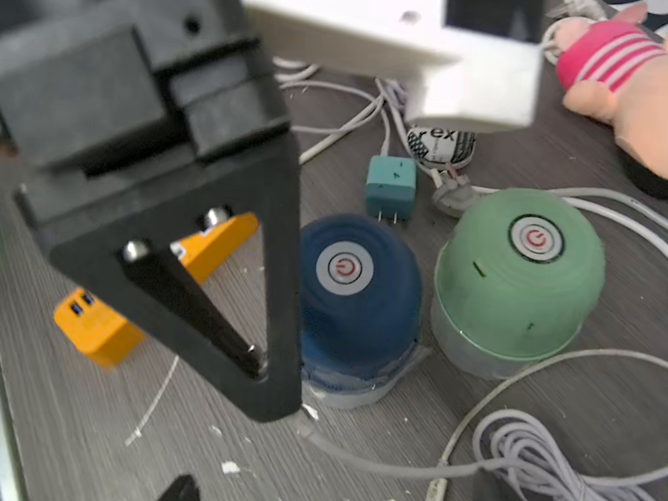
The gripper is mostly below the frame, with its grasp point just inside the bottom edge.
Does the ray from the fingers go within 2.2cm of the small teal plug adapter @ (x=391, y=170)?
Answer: no
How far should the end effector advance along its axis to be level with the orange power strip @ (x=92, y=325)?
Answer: roughly 7.4in
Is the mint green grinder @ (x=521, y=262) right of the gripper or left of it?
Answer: right
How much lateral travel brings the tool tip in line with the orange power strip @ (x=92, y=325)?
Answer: left: 7.0in
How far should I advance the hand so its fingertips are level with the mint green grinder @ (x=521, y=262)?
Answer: roughly 5.3in
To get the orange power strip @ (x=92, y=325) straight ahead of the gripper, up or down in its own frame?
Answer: down
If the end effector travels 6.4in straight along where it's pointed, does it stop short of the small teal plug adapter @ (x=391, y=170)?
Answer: yes
